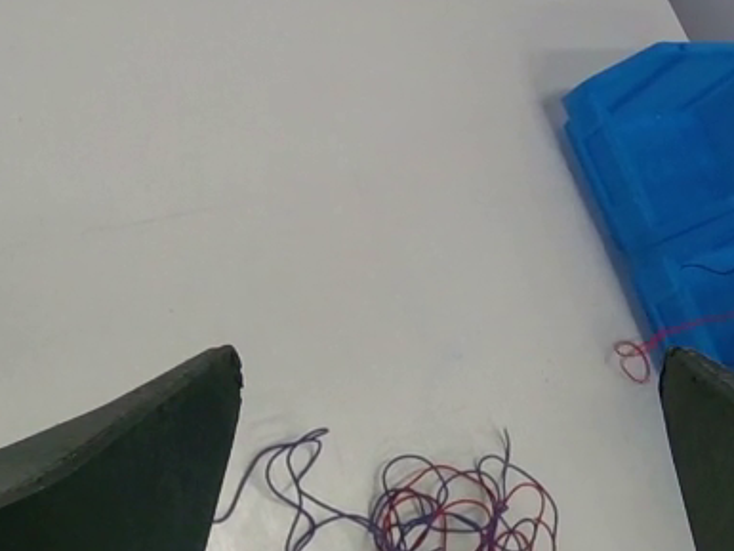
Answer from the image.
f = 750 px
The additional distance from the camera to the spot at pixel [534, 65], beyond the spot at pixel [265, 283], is 19.6cm.
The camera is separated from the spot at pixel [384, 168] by 55.2cm.
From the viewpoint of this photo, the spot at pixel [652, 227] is 58.5cm away.
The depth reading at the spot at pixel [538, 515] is 50.4cm.
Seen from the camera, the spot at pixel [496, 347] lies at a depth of 53.8cm.
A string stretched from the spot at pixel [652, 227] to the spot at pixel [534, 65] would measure 19.4cm.
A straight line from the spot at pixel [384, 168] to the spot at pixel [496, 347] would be 15.5cm long.
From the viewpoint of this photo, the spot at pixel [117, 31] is 49.4cm away.
